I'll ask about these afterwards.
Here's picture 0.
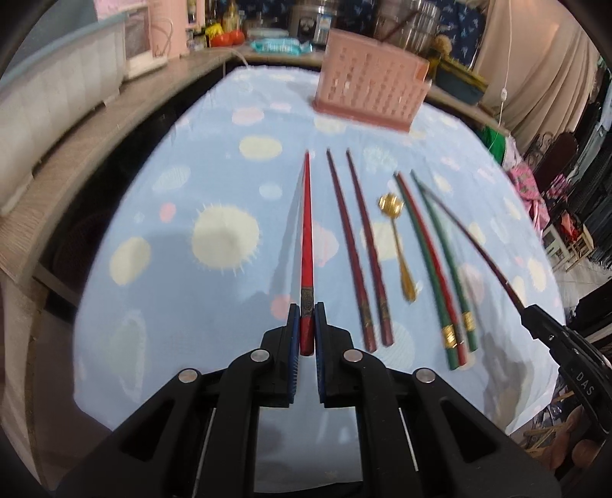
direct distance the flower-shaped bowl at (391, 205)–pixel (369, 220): 31 mm.
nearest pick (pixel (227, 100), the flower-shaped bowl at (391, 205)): The flower-shaped bowl at (391, 205).
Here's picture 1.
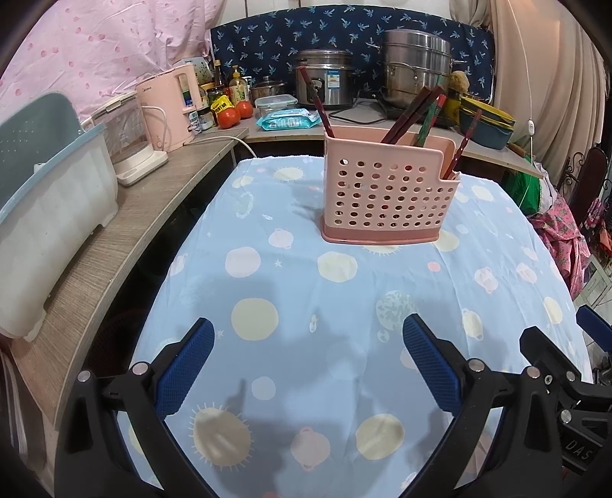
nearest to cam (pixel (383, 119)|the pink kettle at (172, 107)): The pink kettle at (172, 107).
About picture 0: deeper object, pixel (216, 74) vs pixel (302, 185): Pixel (216, 74).
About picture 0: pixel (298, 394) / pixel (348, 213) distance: 168 mm.
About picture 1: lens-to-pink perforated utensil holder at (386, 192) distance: 262 mm.
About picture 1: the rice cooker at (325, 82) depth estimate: 715 mm.
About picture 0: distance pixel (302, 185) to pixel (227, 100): 249 mm.
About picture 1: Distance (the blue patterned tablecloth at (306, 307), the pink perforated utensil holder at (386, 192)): 162 mm.
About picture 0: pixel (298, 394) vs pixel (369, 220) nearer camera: Pixel (298, 394).
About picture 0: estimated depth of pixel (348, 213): 228 mm.
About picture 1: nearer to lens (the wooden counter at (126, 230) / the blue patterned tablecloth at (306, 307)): The blue patterned tablecloth.
